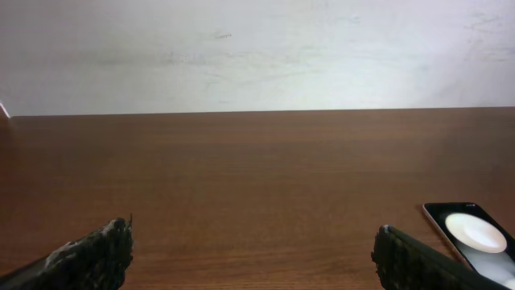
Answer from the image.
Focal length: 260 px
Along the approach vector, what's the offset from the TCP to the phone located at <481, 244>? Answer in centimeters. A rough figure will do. About 14 centimeters
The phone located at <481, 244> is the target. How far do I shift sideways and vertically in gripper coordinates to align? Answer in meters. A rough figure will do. Right: 0.25 meters and down: 0.15 meters
